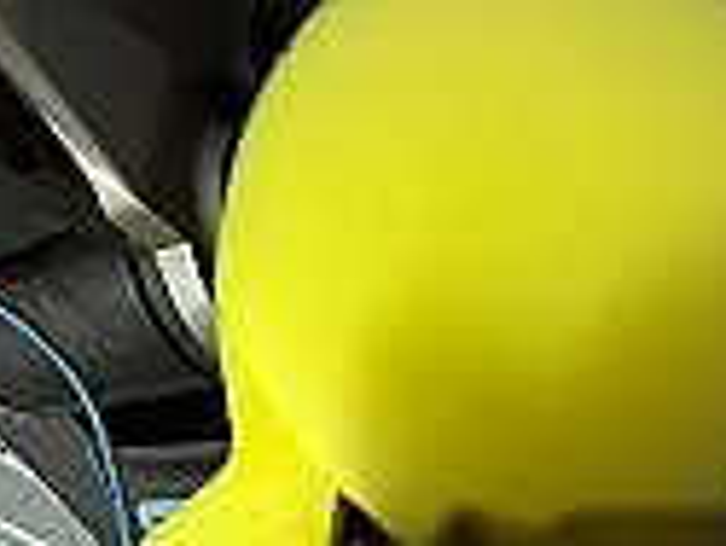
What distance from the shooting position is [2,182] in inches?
5.59

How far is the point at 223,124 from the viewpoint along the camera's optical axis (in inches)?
8.10

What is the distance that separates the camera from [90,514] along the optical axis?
1.214 ft

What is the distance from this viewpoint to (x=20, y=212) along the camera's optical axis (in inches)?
6.04

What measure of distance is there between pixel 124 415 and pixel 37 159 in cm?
22.7

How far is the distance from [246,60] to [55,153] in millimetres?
89

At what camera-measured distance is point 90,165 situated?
153 mm

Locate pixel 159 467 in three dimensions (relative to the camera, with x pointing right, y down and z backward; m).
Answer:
(-0.135, 0.129, -0.321)

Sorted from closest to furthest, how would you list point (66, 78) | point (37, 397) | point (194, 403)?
point (66, 78) < point (37, 397) < point (194, 403)

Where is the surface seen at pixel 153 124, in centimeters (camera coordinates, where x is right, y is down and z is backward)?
(-7.5, -5.3, -17.4)

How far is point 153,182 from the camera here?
166mm

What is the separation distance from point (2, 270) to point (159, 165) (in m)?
0.100

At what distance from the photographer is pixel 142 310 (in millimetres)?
186

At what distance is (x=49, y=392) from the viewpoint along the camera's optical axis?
0.721 ft

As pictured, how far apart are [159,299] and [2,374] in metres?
0.104

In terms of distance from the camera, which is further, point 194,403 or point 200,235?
point 194,403

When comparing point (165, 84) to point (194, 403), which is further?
point (194, 403)
